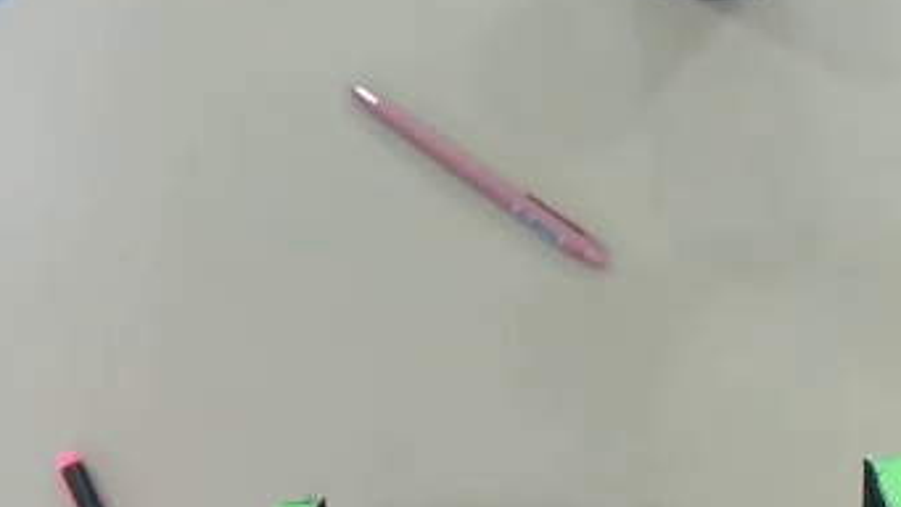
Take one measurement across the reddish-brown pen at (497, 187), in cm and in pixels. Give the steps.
Physical size ~ 14.4 cm
Opposite edges: (353, 87), (606, 264)
Apparent size = sqrt((606 - 353)**2 + (264 - 87)**2) = 309 px
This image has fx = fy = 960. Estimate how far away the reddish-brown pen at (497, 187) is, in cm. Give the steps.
Distance = focal length * physical size / apparent size = 960 * 14.4 / 309 = 44.7 cm
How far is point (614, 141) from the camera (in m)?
0.438
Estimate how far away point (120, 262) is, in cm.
40.4
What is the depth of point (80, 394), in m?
0.383
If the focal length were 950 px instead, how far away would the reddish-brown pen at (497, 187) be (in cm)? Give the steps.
Distance = focal length * physical size / apparent size = 950 * 14.4 / 309 = 44.3 cm
